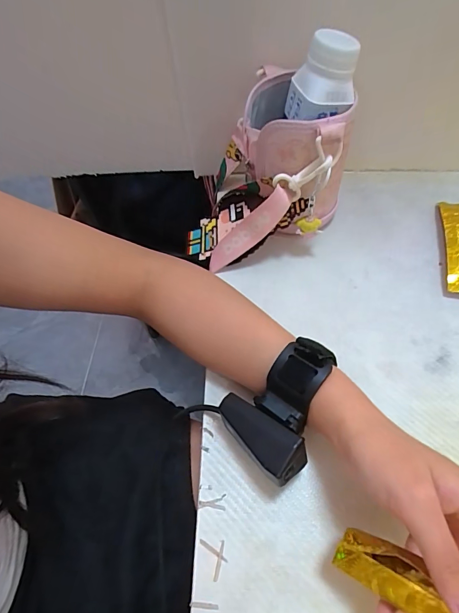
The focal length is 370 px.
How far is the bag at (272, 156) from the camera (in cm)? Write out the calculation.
Edges: (293, 71), (216, 273)
Actual size ≈ 21.0 cm
Size in pixels = sqrt((293 - 216)^2 + (273 - 71)^2) = 216 px
Distance from the camera = focal length * actual size / size in pixels = 370 * 21.0 / 216 = 36.0 cm
